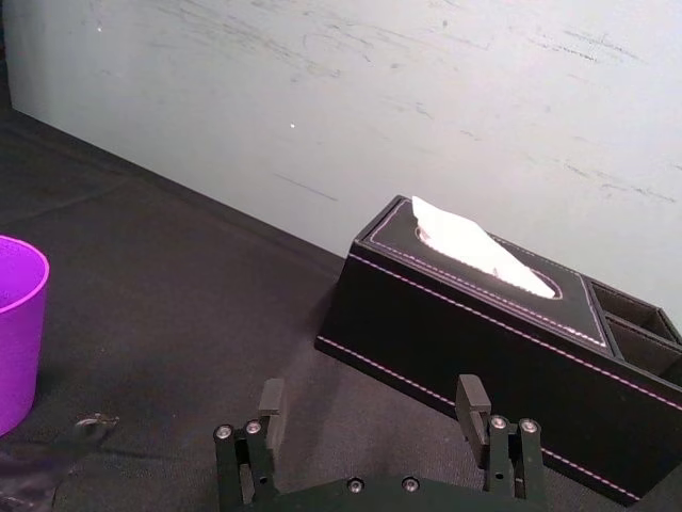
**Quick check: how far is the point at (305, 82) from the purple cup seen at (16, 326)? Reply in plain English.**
Close to 57.7 cm.

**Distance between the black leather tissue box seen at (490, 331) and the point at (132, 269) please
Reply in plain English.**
Straight line: 26.8 cm.

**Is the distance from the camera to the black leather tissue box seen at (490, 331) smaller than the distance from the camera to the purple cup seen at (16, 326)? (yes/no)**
no

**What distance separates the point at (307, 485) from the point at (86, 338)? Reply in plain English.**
The distance is about 16.2 cm.

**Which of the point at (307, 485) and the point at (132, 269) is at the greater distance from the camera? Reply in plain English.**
The point at (132, 269) is the more distant one.

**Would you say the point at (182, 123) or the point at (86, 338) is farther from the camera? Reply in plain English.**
It's the point at (182, 123).

